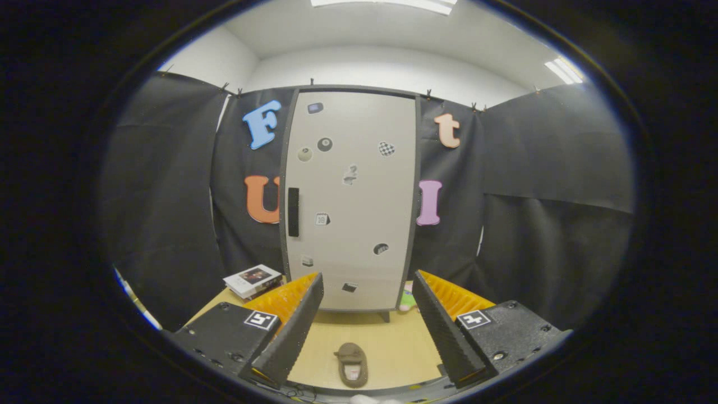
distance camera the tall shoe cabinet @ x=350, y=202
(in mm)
It's 458 millimeters away.

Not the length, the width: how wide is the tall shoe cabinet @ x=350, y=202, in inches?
I'd say 14.2 inches.

